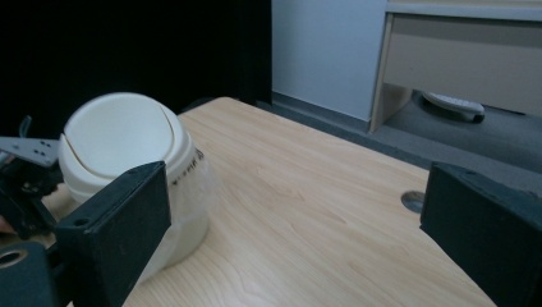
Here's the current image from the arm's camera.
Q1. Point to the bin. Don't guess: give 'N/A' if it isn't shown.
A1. [124, 159]

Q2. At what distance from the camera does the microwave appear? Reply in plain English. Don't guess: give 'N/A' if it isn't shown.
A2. N/A

